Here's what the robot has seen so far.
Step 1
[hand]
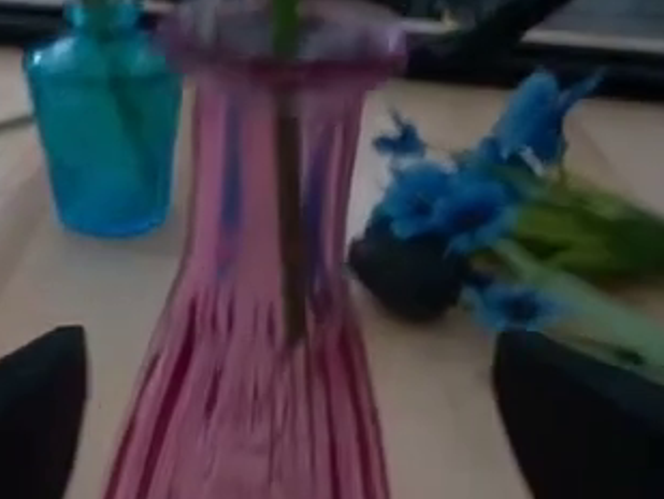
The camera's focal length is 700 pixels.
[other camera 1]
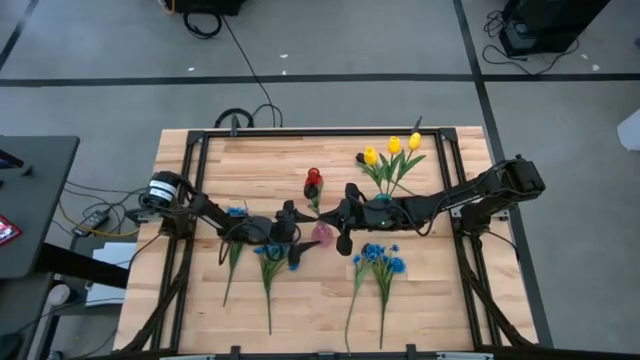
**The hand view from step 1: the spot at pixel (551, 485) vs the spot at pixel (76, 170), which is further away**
The spot at pixel (76, 170)

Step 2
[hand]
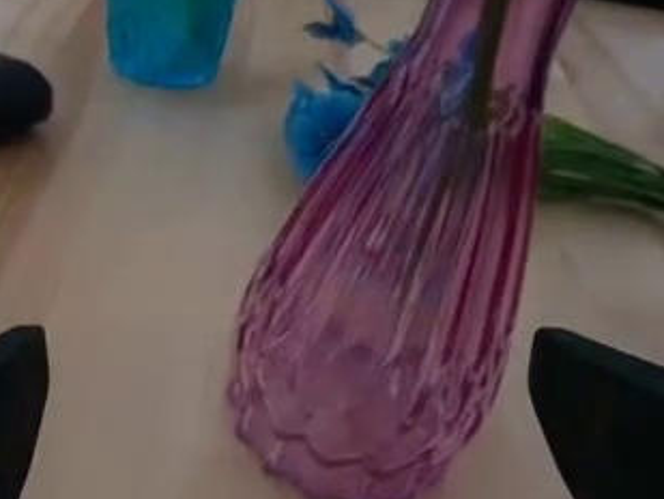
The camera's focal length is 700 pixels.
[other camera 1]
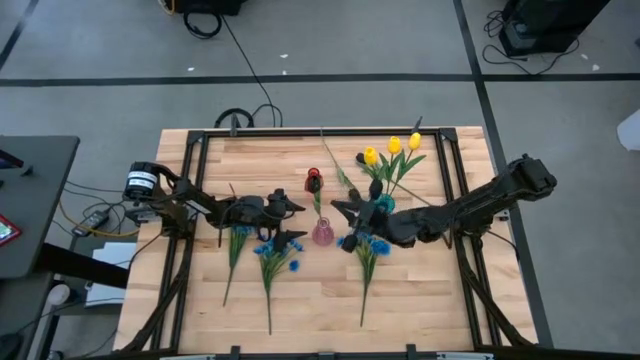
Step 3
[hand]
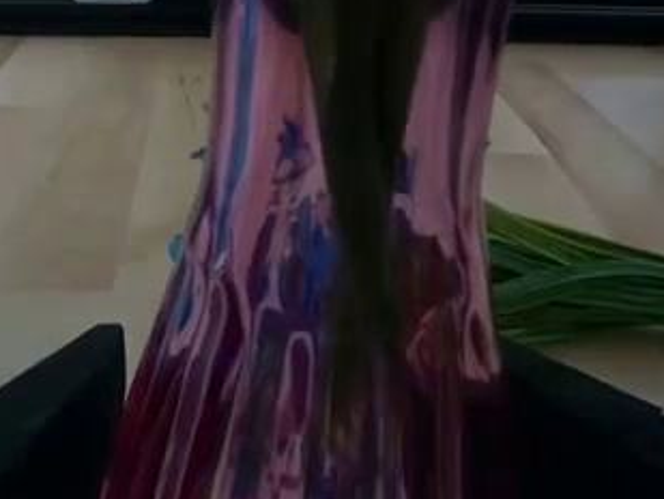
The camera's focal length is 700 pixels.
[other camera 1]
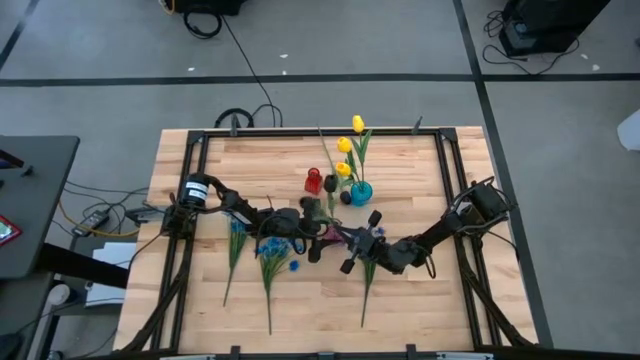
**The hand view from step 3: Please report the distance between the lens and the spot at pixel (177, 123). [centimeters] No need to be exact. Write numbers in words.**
Thirty-three centimetres

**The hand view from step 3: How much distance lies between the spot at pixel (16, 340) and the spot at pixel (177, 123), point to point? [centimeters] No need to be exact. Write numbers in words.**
Sixteen centimetres

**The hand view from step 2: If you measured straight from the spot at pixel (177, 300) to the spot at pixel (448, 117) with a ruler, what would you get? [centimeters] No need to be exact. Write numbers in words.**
Twelve centimetres

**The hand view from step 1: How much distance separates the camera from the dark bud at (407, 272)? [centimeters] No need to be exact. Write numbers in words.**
Twenty-six centimetres

